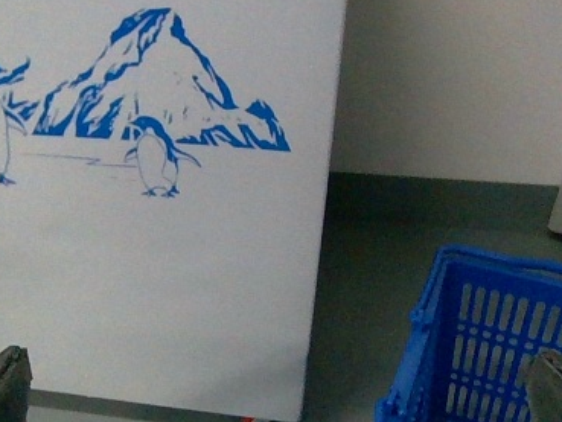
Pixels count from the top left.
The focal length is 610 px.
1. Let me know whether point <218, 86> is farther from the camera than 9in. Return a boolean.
True
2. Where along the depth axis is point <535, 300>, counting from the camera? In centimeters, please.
66.9cm or so.
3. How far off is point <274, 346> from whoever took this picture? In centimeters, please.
The depth is 66.2cm.
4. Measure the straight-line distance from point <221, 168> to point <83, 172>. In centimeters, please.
They're about 13.5cm apart.
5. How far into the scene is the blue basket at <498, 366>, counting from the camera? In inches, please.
Maybe 28.5in.
